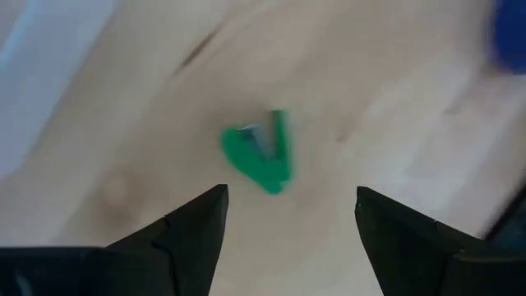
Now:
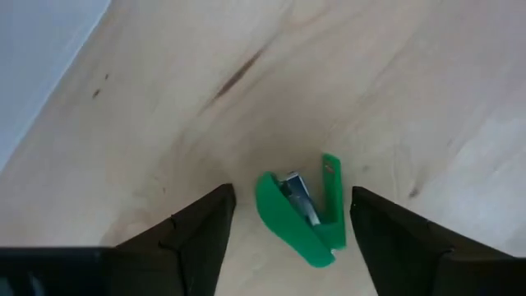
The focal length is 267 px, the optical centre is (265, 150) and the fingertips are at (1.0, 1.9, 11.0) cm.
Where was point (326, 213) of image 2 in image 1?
[276, 152]
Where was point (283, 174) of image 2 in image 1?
[241, 124]
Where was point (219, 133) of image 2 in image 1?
[186, 96]
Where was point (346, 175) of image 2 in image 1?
[288, 124]
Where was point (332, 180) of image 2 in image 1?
[279, 128]
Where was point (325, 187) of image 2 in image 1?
[273, 133]
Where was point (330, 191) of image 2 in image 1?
[279, 137]
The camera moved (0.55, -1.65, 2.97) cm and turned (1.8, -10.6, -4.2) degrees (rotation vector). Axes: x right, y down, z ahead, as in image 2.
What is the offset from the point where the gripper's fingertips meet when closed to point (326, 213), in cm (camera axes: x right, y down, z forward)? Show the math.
Match in image 1: (276, 152)
Lens distortion: small
With the camera's turn undone = (276, 152) rotated by (-1.8, 10.6, 4.2) degrees = (326, 163)
Disparity in y = 163 − 213 = -50 px
Pixels from centre = 163 − 150 = 13 px
Depth = (focal length × move down − pixels from centre × move ahead) ÷ disparity = (267 × (-1.65) − 13 × 2.97) ÷ (-50) = (-440.55 − 38.61) ÷ (-50) = -479.16 ÷ (-50) = 9.6 cm
Right of the camera = (x − centre x) × depth ÷ focal length = (326 − 265) × 9.6 ÷ 267 = 2.2 cm
Down from the camera = (y − centre y) × depth ÷ focal length = (213 − 150) × 9.6 ÷ 267 = 2.3 cm
From the fingertips = (right, down, depth) − fingertips = (2.2, 2.3, 9.6) − (1.0, 1.9, 11.0) = (1.2, 0.4, -1.4) cm
Would closing now pinch that exact spot? yes
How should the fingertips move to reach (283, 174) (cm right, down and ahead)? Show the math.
Match in image 1: (241, 124)
Lens distortion: small
With the camera's turn undone = (241, 124) rotated by (-1.8, 10.6, 4.2) degrees = (292, 133)
Disparity in y = 133 − 174 = -41 px
Pixels from centre = 133 − 150 = -17 px
Depth = (focal length × move down − pixels from centre × move ahead) ÷ disparity = (267 × (-1.65) − (-17) × 2.97) ÷ (-41) = (-440.55 − (-50.49)) ÷ (-41) = -390.06 ÷ (-41) = 9.5 cm
Right of the camera = (x − centre x) × depth ÷ focal length = (283 − 265) × 9.5 ÷ 267 = 0.6 cm
Down from the camera = (y − centre y) × depth ÷ focal length = (174 − 150) × 9.5 ÷ 267 = 0.9 cm
From the fingertips = (right, down, depth) − fingertips = (0.6, 0.9, 9.5) − (1.0, 1.9, 11.0) = (-0.4, -1.0, -1.5) cm
Would closing now pinch that exact spot? maybe
